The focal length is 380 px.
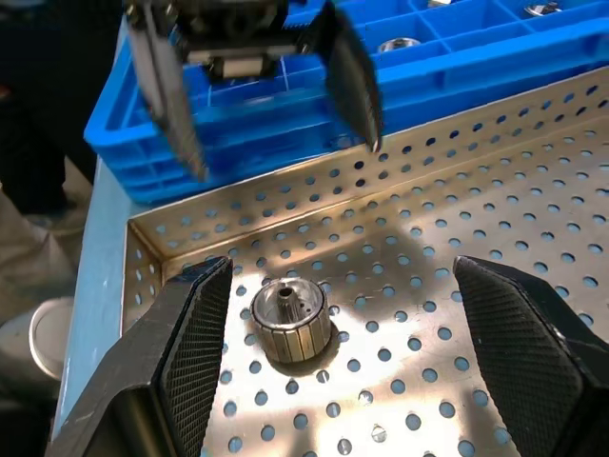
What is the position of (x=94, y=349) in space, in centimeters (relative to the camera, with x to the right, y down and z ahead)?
(-10.2, 6.1, 18.5)

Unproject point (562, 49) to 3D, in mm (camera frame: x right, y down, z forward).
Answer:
(147, -100, 205)

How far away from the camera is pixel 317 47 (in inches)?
6.73

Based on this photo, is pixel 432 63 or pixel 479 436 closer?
pixel 479 436

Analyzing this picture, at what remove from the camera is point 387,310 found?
0.177 metres

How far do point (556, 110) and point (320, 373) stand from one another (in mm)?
203

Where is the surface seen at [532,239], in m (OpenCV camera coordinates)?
(0.118, 0.005, 0.188)

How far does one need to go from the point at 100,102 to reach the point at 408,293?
0.232 meters

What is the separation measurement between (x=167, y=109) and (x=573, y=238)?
0.195 metres

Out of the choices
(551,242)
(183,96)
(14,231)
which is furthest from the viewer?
(14,231)

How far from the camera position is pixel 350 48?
0.493 ft

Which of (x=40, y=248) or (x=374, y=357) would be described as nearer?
(x=374, y=357)

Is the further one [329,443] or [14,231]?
[14,231]

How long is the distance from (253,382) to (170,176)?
0.435 ft

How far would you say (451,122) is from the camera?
0.667ft

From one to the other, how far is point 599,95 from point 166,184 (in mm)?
267

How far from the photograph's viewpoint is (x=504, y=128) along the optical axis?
21.7 centimetres

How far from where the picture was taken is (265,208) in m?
0.212

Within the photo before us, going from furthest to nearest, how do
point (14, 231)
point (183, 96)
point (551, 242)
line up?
point (14, 231) → point (551, 242) → point (183, 96)

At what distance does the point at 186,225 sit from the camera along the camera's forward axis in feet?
0.671

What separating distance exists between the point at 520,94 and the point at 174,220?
0.201m

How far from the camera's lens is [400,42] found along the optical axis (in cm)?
26.7

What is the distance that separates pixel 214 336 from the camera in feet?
0.272
